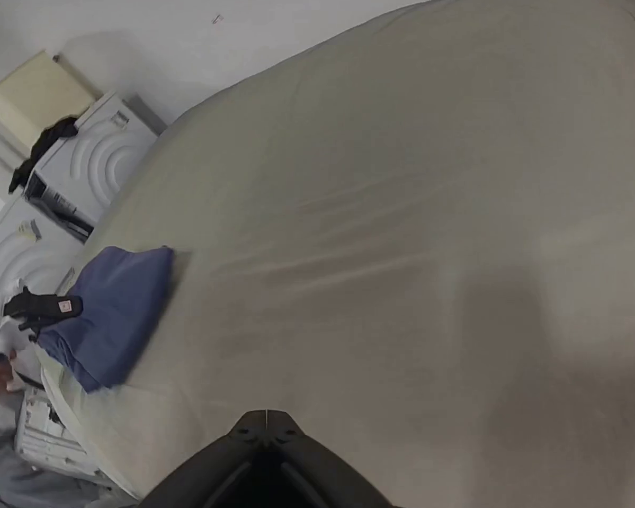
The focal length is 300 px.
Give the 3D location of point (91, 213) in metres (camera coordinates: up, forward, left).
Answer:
(0.182, 0.952, 0.873)

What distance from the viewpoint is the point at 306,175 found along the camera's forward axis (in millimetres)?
322

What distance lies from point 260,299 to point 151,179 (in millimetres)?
683

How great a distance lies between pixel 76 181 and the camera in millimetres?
900

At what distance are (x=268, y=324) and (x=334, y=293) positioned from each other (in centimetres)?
5.7

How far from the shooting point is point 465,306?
161 millimetres

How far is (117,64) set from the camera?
1.052m

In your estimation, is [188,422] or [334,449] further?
[188,422]

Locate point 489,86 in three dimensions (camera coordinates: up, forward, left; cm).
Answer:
(18.4, 26.8, -19.3)

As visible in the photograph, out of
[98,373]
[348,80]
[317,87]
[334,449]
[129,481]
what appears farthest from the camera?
[317,87]

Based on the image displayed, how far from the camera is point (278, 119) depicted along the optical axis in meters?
0.482

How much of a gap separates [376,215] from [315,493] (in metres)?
0.206

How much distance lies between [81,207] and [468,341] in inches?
49.96

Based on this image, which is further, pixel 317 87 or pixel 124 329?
pixel 317 87

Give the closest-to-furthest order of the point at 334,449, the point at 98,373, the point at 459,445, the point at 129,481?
1. the point at 459,445
2. the point at 334,449
3. the point at 129,481
4. the point at 98,373

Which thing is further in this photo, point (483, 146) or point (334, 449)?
point (483, 146)

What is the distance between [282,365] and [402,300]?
91 mm

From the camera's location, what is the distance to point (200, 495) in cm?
5.0

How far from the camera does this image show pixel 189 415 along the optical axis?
20.2 centimetres

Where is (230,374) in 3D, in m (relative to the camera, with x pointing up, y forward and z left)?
(-0.092, 0.210, 0.065)

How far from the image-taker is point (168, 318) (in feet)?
0.971

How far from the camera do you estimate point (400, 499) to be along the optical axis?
0.113 metres
